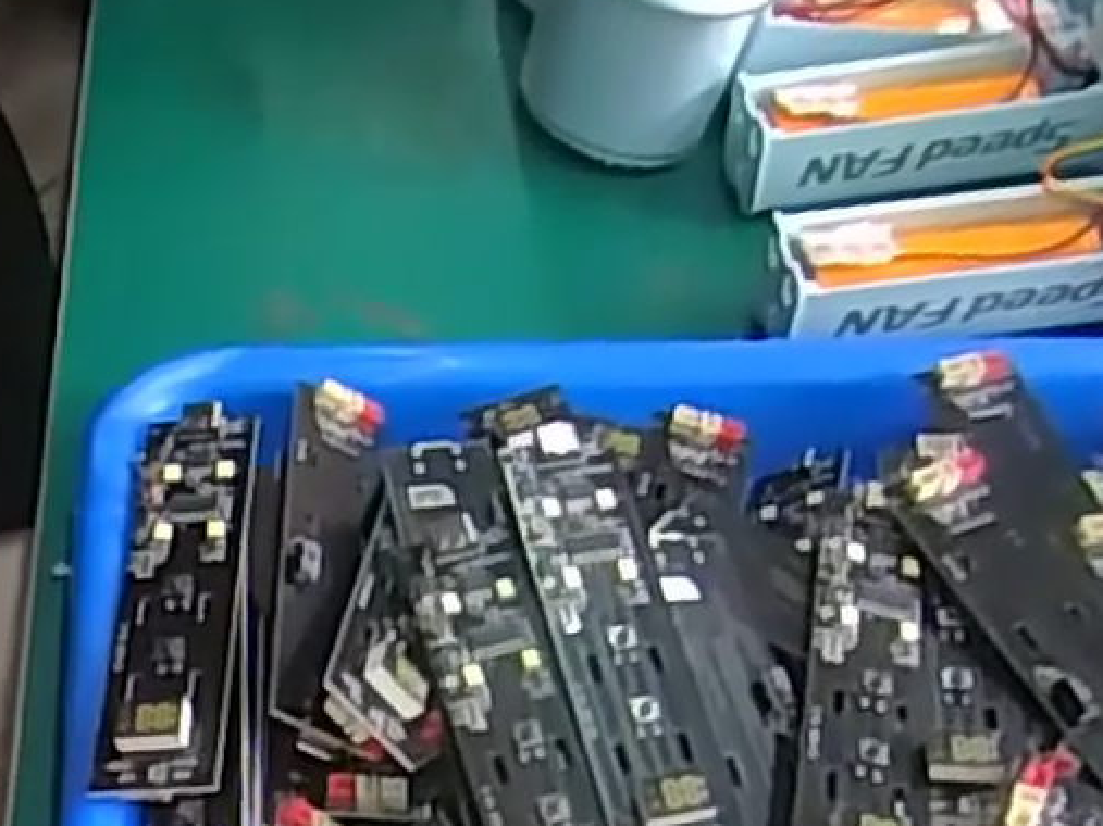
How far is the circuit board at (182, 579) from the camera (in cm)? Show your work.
Edges: (203, 402), (154, 802)
True span ≈ 7.8 cm
Apparent span = √((203 − 154)² + (802 − 402)²) = 403 px
Focal length ≈ 1630 px
Depth = focal length × true span / apparent span = 1630 × 7.8 / 403 = 31.5 cm
